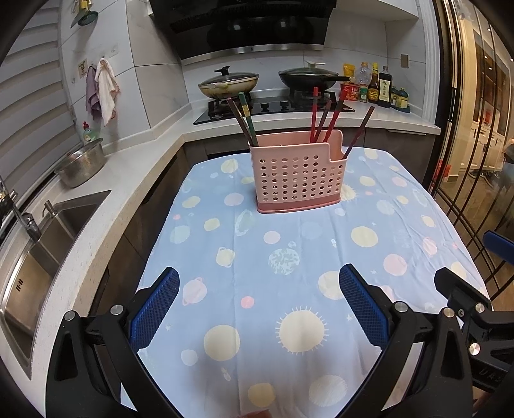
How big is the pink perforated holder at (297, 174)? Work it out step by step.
True span ≈ 16.0 cm
Edges: (295, 131), (303, 209)
Span in pixels = √((303 − 295)² + (209 − 131)²) = 78 px
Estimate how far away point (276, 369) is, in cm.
18.7
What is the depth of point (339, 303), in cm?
24.6
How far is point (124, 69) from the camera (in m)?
0.526
